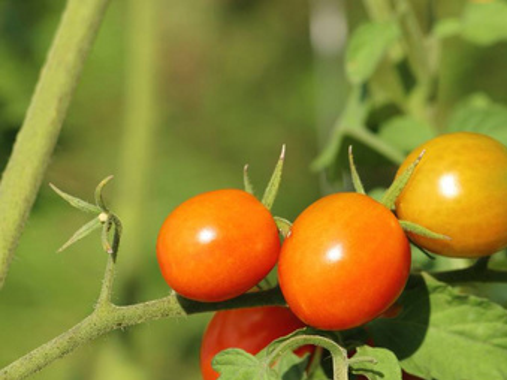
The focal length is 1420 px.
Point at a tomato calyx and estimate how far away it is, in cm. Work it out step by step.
Location: (96, 222)
Opposite edges: (50, 183), (115, 255)
Span in the image = sqrt((115 - 50)^2 + (255 - 183)^2) = 97 px
Real span: about 2.1 cm
Depth = focal length * real span / span in the image = 1420 * 2.1 / 97 = 30.7 cm
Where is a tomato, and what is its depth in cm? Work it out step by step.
Location: (343, 262)
Opposite edges: (305, 322), (380, 204)
Span in the image = sqrt((380 - 305)^2 + (322 - 204)^2) = 140 px
Real span: about 3.0 cm
Depth = focal length * real span / span in the image = 1420 * 3.0 / 140 = 30.4 cm
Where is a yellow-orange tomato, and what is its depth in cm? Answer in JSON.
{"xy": [464, 195], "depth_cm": 31.9}
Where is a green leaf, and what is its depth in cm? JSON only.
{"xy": [462, 340], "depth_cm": 33.2}
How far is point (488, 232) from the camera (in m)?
0.321
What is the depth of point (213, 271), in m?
0.310
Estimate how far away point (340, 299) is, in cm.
30.6
